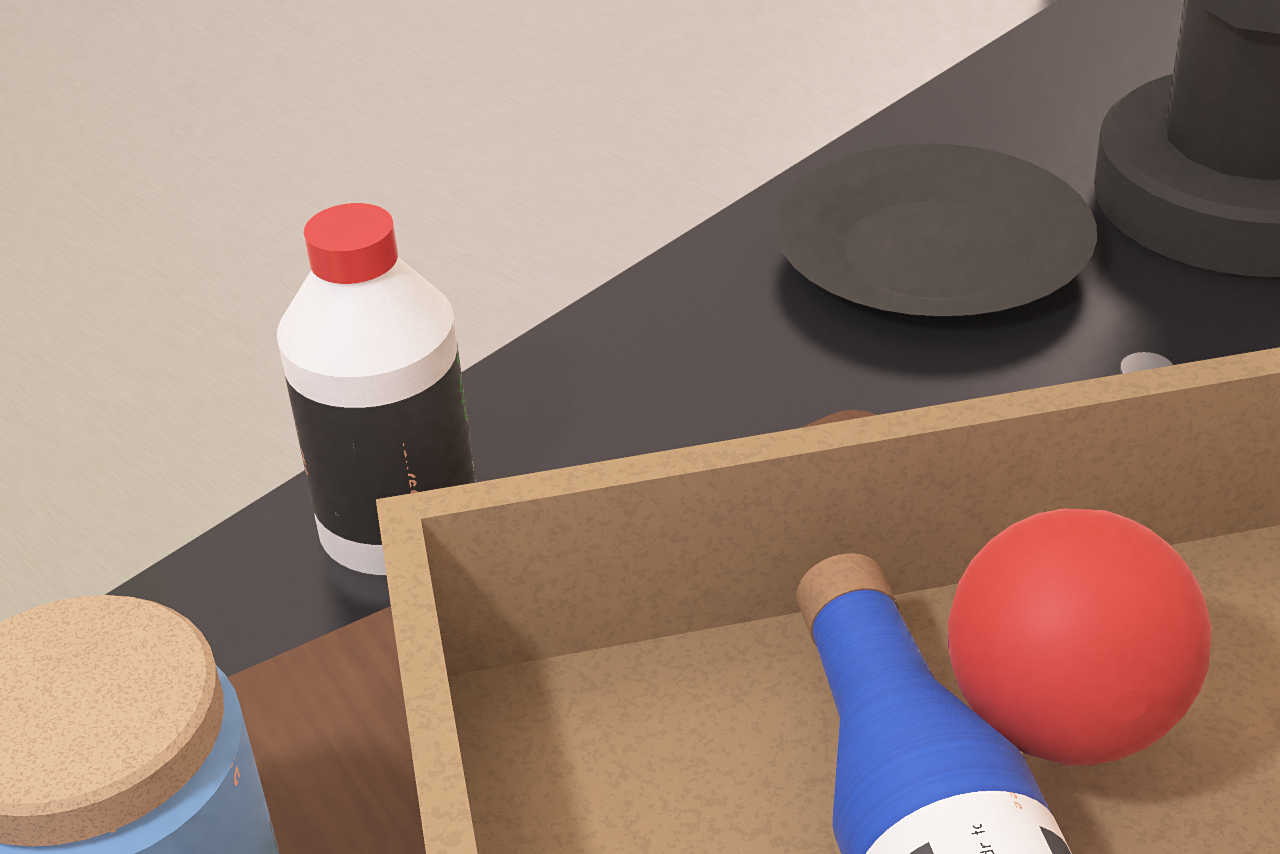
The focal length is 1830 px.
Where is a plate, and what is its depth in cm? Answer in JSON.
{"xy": [935, 229], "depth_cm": 82.6}
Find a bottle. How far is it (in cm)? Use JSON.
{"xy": [370, 381], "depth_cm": 61.5}
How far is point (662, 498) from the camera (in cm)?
59.5
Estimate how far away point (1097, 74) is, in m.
0.94
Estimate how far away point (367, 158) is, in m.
2.53
